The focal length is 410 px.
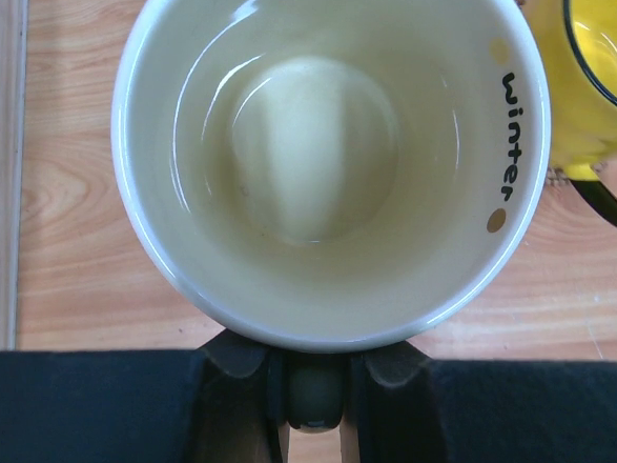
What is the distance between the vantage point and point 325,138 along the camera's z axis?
0.13 metres

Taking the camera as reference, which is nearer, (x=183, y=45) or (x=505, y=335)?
(x=183, y=45)

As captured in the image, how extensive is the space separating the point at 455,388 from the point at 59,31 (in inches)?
11.14

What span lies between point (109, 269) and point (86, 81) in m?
0.11

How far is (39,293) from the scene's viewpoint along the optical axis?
0.753 ft

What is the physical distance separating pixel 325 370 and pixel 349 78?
3.39 inches

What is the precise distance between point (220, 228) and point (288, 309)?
31 mm

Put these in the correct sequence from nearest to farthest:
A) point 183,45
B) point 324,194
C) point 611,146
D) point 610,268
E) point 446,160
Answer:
point 183,45
point 446,160
point 324,194
point 611,146
point 610,268

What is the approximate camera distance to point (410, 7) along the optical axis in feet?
0.30

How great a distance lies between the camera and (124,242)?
9.03 inches

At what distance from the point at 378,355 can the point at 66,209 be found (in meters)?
0.21

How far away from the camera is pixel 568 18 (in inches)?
5.35

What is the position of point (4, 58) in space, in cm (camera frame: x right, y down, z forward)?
(-15.8, -9.0, 21.6)

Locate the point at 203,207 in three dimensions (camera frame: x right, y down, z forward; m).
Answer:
(-0.026, -0.006, 0.104)

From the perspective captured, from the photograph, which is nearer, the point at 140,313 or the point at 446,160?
the point at 446,160

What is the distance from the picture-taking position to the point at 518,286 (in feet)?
0.73

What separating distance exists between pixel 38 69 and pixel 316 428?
0.821 feet

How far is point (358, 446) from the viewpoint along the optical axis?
0.06m

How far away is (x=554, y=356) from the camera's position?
221 millimetres

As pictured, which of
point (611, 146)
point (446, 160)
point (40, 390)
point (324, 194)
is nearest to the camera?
point (40, 390)

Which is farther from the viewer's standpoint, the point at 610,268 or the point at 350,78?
the point at 610,268

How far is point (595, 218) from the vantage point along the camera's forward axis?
223 mm

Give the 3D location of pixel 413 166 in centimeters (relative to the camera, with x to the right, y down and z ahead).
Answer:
(3.2, -2.0, 12.6)
